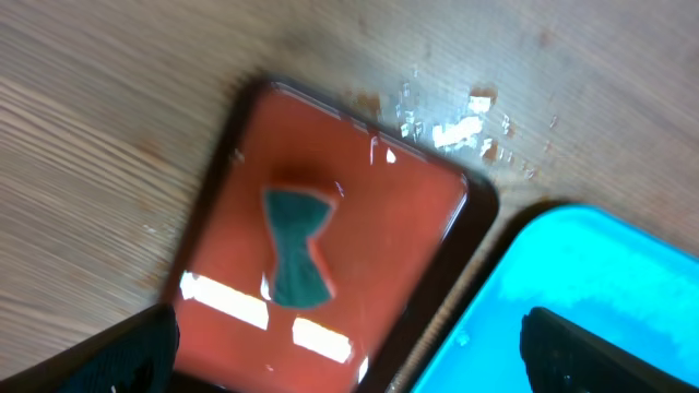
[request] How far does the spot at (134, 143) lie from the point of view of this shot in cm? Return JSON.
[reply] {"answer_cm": 25.9}
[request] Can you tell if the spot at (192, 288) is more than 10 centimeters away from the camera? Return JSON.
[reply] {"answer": true}
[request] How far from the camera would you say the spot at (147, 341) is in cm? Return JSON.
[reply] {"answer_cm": 8.1}
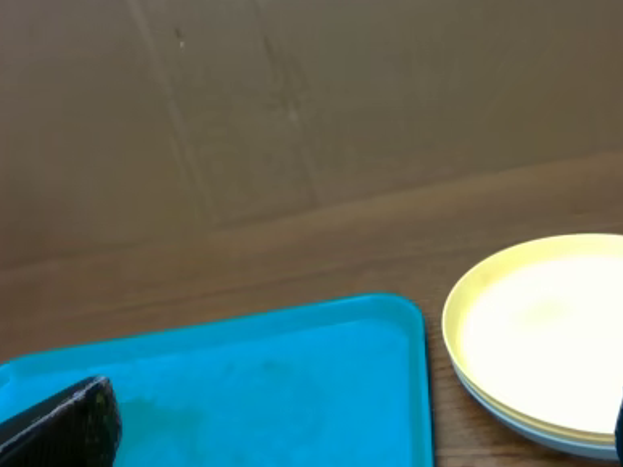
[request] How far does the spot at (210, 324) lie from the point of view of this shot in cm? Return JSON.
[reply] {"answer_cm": 45.8}
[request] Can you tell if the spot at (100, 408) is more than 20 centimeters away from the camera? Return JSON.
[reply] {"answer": false}
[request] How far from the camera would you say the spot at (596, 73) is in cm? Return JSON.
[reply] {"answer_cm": 51.3}
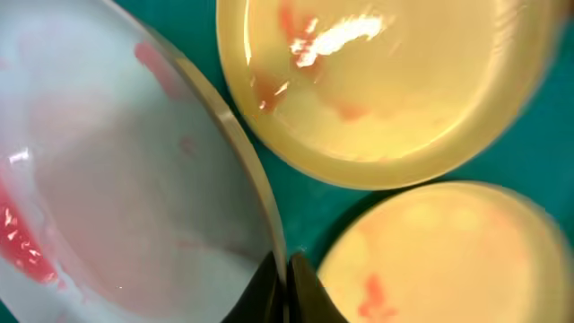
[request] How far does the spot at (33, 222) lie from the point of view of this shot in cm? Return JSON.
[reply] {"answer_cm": 13.8}
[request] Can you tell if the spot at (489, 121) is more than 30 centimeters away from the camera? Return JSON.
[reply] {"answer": false}
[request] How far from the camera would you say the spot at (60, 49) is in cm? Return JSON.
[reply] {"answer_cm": 10.8}
